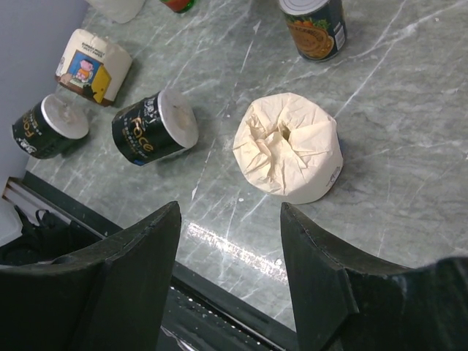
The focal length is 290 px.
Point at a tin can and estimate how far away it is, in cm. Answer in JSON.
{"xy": [316, 21], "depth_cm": 34.3}
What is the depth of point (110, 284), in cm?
7.0
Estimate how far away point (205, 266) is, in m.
0.447
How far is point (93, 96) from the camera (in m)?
0.544
